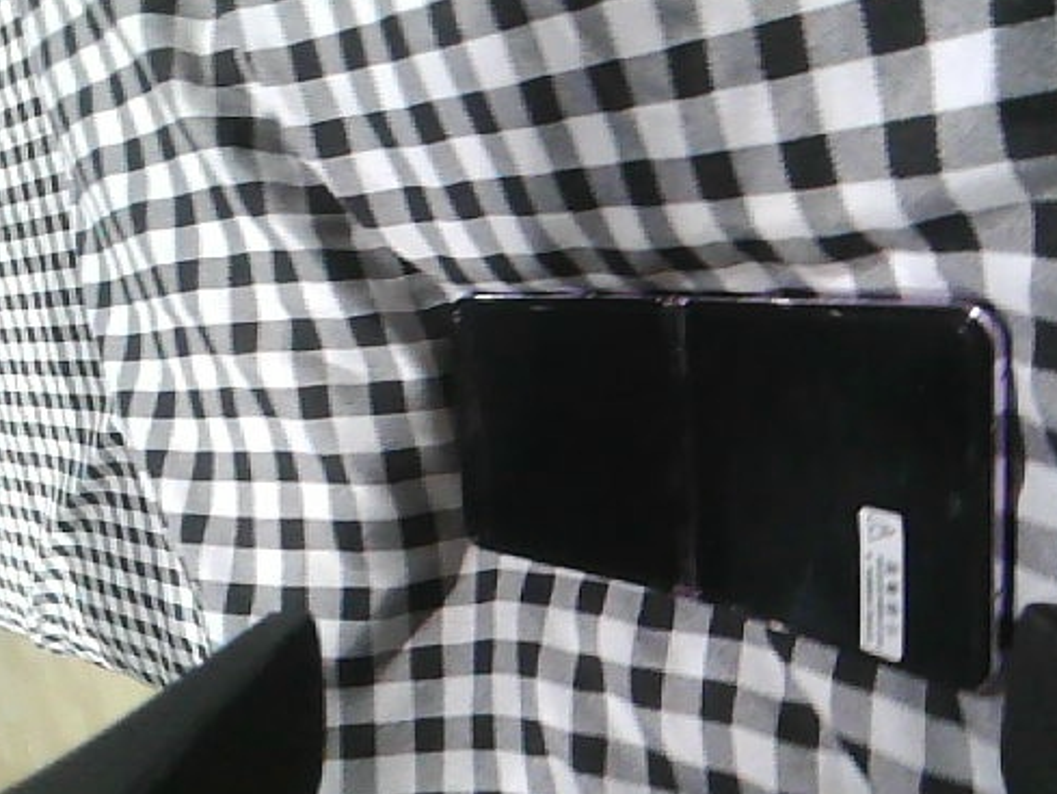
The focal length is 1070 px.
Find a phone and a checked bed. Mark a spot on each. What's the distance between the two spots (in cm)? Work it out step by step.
Phone: pixel (736, 479), depth ~ 25.1 cm
Checked bed: pixel (627, 130), depth ~ 22.1 cm
Difference across the image ~ 7.7 cm
Depth difference = 25.1 - 22.1 = 3.0 cm
Distance = sqrt(difference across the image**2 + depth difference**2) = sqrt(7.7**2 + 3.0**2) = 8.3 cm
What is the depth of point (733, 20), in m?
0.20
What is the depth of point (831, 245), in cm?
21.6
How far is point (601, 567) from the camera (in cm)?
28.3
